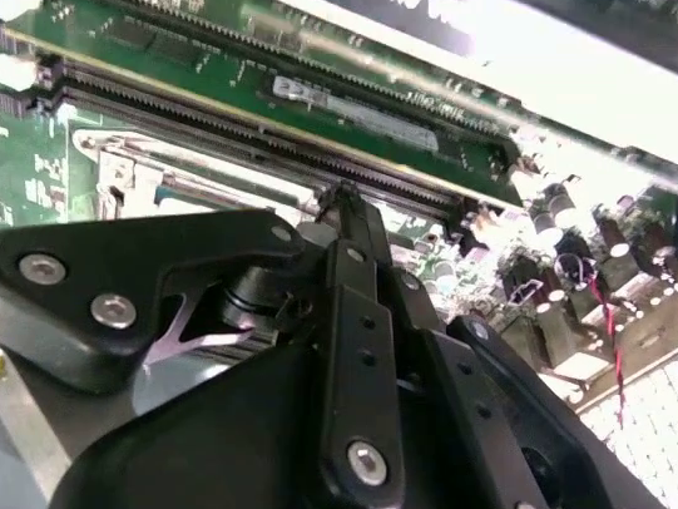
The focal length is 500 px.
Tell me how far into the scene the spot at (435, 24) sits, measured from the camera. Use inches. Approx. 2.6 inches.
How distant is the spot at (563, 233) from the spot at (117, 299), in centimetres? Approx. 16.1 centimetres.
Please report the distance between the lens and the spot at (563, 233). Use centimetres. Approx. 18.6 centimetres.
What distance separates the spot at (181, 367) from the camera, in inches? Approx. 9.9 inches.
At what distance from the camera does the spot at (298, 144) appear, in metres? Approx. 0.157 metres.
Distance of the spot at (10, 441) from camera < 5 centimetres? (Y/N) N.
